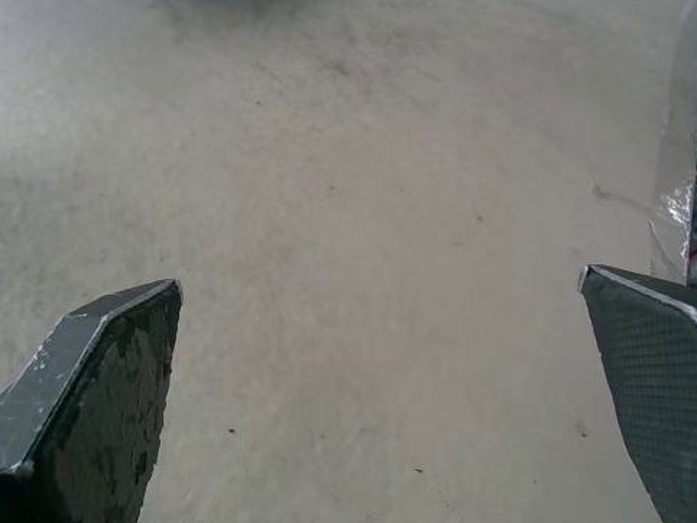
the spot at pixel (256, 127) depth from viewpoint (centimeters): 21.0
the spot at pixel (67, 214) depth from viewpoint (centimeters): 16.0
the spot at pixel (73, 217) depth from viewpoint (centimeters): 16.0
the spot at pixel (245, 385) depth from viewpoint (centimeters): 14.8
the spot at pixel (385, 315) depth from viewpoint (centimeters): 17.9
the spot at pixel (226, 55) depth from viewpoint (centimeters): 22.9
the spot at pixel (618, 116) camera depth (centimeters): 31.8
